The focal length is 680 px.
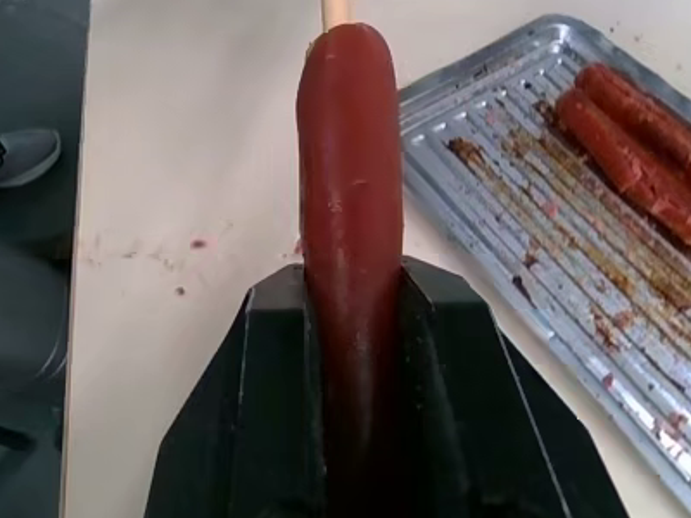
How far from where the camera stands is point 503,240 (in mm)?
272

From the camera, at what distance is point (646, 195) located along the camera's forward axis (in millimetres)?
274

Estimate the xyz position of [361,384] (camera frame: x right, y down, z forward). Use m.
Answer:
(0.002, 0.015, 0.083)

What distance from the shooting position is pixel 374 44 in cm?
10.1

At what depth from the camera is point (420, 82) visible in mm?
300

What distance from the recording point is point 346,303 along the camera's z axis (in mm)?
86

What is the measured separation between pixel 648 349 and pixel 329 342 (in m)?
0.206

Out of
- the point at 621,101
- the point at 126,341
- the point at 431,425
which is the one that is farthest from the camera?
the point at 621,101

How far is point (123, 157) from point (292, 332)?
0.790ft

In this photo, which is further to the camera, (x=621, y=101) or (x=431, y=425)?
(x=621, y=101)

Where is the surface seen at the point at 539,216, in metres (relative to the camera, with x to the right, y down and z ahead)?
(0.078, -0.017, 0.278)

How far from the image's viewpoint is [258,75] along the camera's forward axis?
0.318 meters

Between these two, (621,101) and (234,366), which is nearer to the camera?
(234,366)

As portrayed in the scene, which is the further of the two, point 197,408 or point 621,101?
point 621,101

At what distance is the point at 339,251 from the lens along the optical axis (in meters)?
0.088

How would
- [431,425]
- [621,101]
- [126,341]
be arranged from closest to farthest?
[431,425], [126,341], [621,101]

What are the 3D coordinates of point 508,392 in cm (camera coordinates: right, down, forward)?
(1.6, 1.3, 6.7)

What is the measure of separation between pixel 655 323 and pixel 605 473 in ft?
0.715

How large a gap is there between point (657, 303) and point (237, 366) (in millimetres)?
233

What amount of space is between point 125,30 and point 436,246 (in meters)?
0.190

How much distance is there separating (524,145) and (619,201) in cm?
4.5

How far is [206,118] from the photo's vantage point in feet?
1.000

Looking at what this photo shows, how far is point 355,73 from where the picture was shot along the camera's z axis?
96mm
